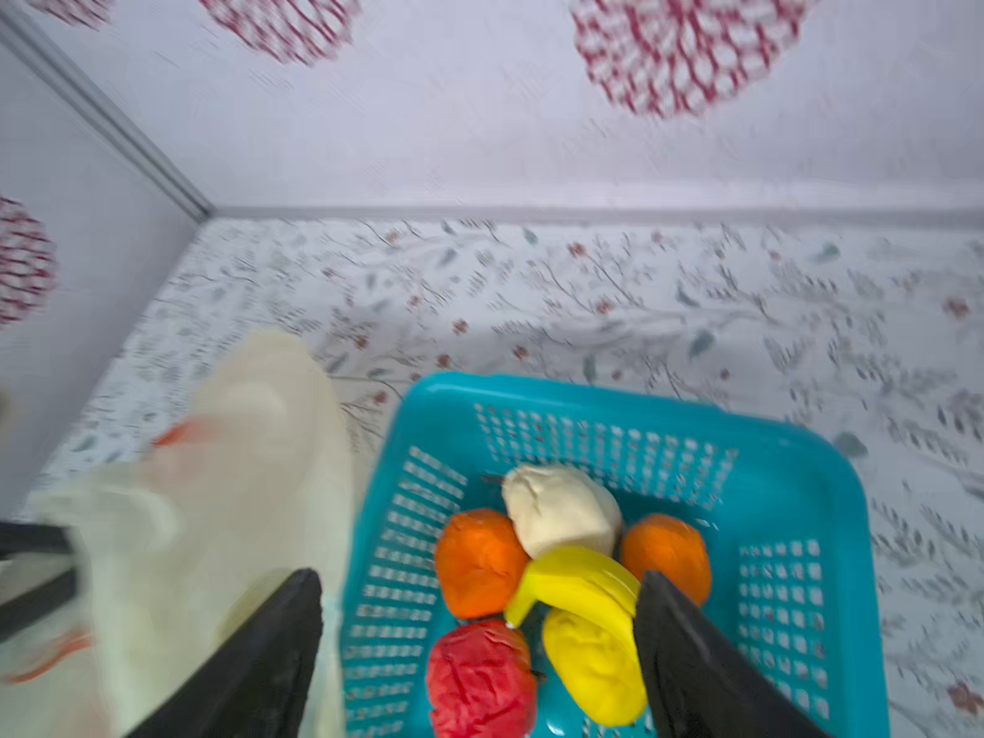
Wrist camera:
Say someone nudges the orange @ [662, 542] straight toward the middle of the picture. Would it slide right or left?
Answer: Left
If the robot shifts sideways to the camera's left, does it go toward or away from the orange @ [662, 542]?
Answer: Away from
